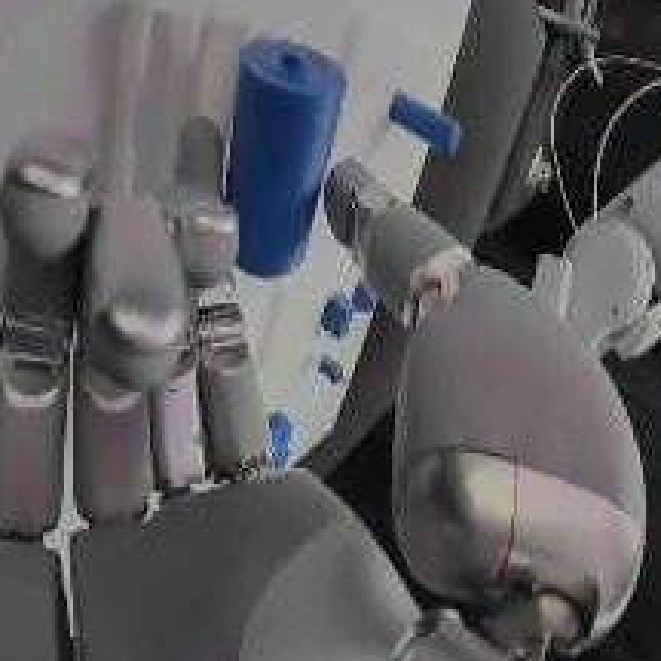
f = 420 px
Q1. how far between the surface at (350, 65) and the surface at (390, 68)
Measure in centimetres.
A1. 4.3

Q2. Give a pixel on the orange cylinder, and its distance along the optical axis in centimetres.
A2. no orange cylinder visible

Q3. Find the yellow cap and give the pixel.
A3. yellow cap not visible

Q4. Which one is farther, camera-wise: the surface at (481, 22) or the surface at (527, 47)?
A4. surface at (527, 47)

Q5. How far into the scene is the thick blue cylinder, counting from the camera (centimetres)?
A5. 11.5

